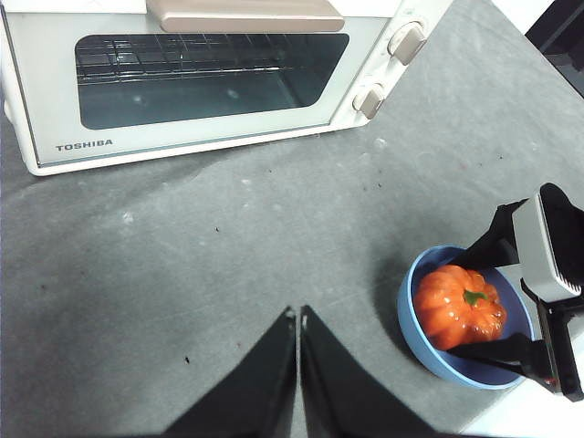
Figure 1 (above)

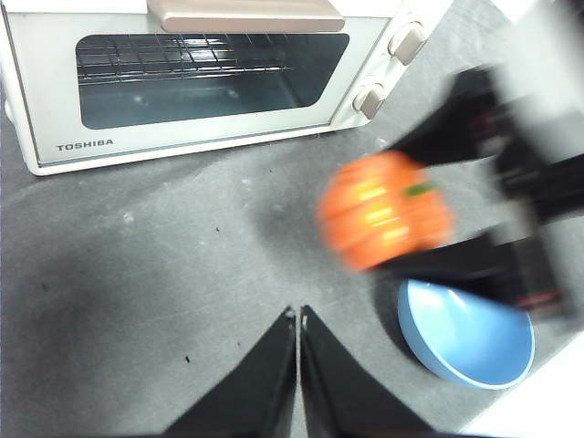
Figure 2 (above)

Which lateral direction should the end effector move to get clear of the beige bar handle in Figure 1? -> right
